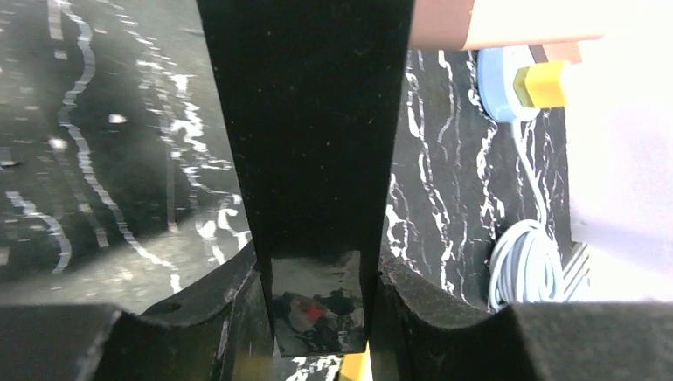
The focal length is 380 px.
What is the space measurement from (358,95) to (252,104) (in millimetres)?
19

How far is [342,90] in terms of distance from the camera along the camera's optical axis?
6.5cm

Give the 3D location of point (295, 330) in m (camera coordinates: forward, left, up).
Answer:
(0.120, 0.013, -0.045)

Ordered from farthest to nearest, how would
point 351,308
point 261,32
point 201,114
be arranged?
point 201,114 → point 351,308 → point 261,32

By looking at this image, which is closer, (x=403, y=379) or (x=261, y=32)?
(x=261, y=32)

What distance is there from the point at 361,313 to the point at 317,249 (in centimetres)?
3.2

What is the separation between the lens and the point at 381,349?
0.111 m

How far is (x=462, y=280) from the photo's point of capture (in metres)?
0.408

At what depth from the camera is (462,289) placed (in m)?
0.410

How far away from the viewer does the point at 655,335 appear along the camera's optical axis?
0.108 ft

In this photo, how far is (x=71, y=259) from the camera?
0.170m

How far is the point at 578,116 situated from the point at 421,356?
0.646 meters

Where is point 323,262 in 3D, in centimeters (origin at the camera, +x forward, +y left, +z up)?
(9.8, 0.3, -1.9)

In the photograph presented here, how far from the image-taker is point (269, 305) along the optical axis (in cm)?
11.1

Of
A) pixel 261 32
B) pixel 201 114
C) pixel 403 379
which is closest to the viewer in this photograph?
pixel 261 32

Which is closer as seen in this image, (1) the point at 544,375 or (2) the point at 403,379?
(1) the point at 544,375

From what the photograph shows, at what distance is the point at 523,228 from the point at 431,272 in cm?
15.5

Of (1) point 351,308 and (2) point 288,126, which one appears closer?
(2) point 288,126

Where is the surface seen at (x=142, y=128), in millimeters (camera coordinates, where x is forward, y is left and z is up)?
(184, 97, 31)

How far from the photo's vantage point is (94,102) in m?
0.170

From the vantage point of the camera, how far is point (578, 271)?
0.669 meters

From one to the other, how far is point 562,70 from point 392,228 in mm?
213

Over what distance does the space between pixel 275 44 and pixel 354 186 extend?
3.4cm
